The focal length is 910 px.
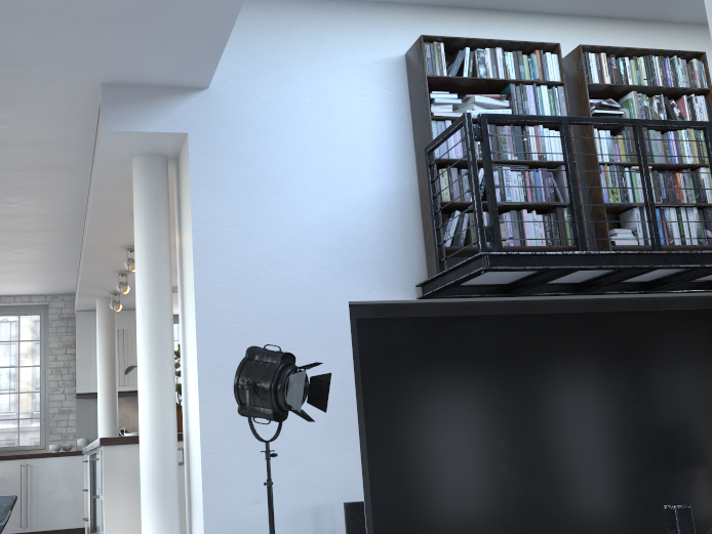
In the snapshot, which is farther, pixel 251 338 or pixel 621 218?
pixel 621 218

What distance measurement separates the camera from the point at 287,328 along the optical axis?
5596 millimetres

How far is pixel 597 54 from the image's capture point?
647 centimetres

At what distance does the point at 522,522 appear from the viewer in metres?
5.94

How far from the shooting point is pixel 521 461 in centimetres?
603

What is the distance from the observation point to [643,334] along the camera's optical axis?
21.4ft

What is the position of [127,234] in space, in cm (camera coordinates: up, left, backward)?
(29, 205, -805)

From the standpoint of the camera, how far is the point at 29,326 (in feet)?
39.8

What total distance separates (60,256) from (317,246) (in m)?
5.25

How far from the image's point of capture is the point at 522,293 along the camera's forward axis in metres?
6.06

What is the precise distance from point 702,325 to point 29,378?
8.73 m

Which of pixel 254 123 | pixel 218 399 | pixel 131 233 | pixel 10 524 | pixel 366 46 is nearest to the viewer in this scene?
pixel 218 399

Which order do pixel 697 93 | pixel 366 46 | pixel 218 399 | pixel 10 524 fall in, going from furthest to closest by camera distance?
pixel 10 524 → pixel 697 93 → pixel 366 46 → pixel 218 399

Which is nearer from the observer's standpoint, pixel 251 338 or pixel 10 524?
pixel 251 338

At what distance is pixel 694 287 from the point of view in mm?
6533

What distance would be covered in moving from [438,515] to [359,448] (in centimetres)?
69

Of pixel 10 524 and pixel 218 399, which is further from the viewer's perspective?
pixel 10 524

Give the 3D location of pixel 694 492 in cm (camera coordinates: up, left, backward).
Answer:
(-153, -229, -638)

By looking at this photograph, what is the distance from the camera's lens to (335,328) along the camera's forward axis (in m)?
5.70

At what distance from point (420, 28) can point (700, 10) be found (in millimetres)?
2203

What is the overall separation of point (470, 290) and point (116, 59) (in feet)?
8.71

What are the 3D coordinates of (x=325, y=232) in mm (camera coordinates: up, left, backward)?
(224, 195, -5808)

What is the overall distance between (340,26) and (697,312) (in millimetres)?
3268
